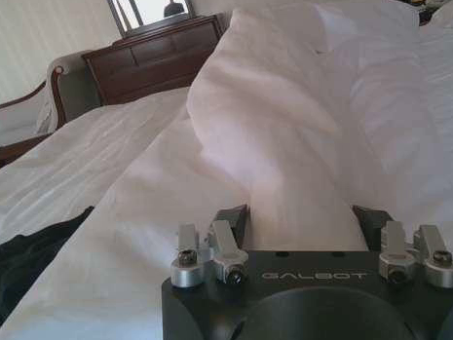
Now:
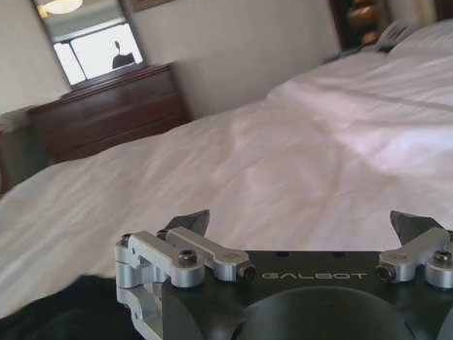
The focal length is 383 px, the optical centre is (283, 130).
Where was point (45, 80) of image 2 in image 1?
[100, 26]
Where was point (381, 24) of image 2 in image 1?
out of view
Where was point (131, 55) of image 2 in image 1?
[181, 4]
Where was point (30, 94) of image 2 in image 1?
[87, 39]
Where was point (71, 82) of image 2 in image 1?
[125, 29]
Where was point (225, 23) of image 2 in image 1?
out of view
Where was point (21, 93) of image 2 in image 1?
[79, 37]
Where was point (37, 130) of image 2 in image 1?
[91, 73]
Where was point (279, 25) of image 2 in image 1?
out of view
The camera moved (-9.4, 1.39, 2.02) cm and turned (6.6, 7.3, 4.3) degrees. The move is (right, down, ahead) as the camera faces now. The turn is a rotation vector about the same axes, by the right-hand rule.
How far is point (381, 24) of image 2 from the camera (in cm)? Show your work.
Same point in image 1: out of view, so can't triangulate
Depth by eye ≈ 245.0 cm
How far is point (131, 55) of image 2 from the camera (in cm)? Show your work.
Same point in image 1: (181, 4)
Lens distortion: small
With the camera's turn undone = (181, 4) rotated by (-6.6, -7.3, -4.3) degrees = (123, 57)
Disparity in x = 123 - 131 = -8 px, too small to triangulate
Depth by eye ≈ 334.0 cm
